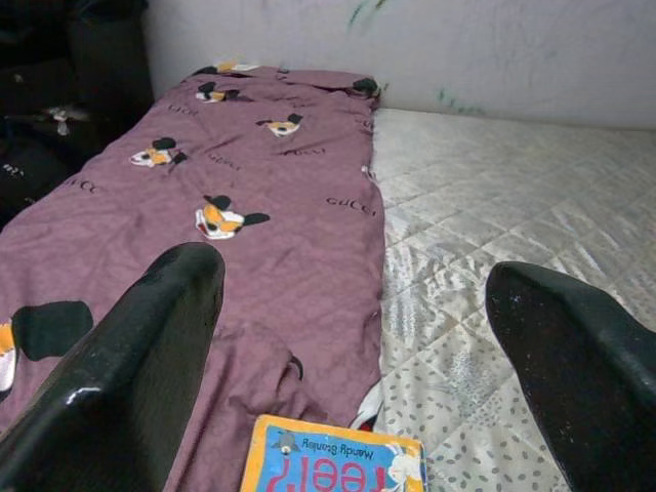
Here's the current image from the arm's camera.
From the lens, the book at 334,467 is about 0.38 meters away.
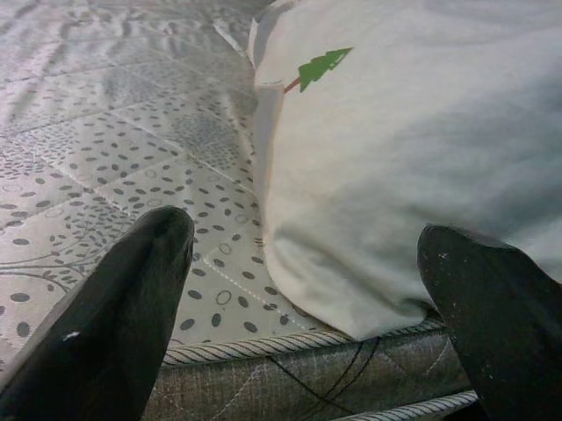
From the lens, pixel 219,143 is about 0.37 meters away.
